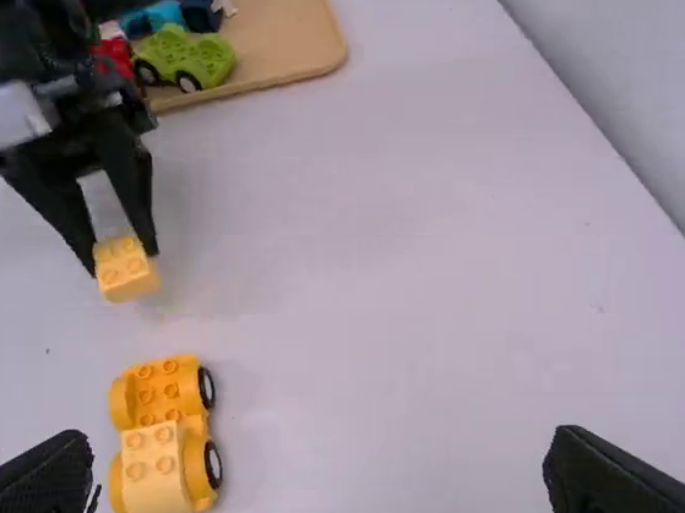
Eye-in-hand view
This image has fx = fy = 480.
If I pad the canvas so the green car ends up centred, which side needs no padding, right or left? -> right
If the green car were pushed to the left in the image, would it end up nearer the photo's centre? -> no
With only the camera's flash as light, would the yellow plastic block at [128, 274] receive more flash light than the green car? -> yes
